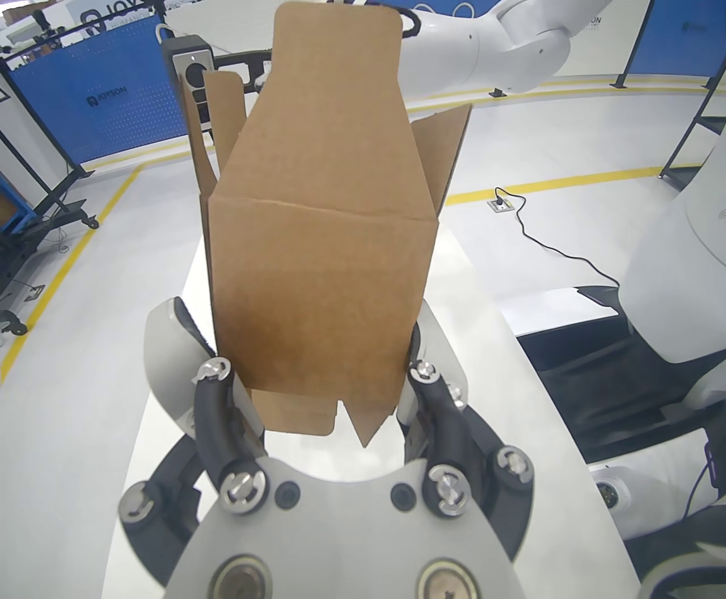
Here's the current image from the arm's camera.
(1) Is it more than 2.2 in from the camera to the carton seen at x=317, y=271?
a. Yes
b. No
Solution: a. Yes
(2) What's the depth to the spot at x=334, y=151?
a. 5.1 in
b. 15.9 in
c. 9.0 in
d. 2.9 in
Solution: d. 2.9 in
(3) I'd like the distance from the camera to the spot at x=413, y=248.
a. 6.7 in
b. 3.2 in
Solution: b. 3.2 in
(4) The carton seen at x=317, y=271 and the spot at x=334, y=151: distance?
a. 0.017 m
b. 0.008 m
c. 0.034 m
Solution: c. 0.034 m
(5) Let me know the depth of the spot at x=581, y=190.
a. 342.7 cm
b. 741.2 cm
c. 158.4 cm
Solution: c. 158.4 cm
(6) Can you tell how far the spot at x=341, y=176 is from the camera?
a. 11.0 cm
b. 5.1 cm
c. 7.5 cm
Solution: c. 7.5 cm
